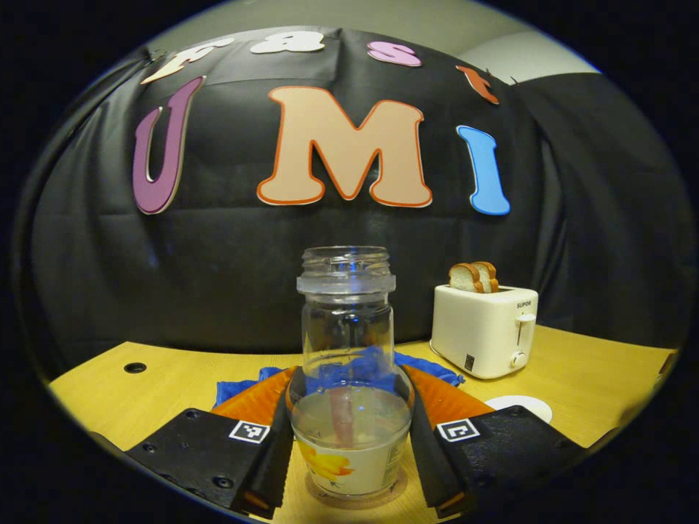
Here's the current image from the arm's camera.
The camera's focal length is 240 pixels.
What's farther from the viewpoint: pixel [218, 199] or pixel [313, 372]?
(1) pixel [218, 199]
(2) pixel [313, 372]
(1)
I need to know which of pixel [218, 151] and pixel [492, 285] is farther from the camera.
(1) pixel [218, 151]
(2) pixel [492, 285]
(1)
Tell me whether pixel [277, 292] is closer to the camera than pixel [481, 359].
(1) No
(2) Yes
(1)
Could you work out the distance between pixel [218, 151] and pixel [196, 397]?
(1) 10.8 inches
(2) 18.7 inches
(2)
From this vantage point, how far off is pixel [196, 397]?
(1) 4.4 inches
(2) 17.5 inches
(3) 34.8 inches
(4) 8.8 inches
(4)
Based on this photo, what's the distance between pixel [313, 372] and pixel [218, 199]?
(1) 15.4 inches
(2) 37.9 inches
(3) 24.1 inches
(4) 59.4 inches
(1)
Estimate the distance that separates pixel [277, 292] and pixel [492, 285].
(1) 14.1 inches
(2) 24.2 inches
(1)
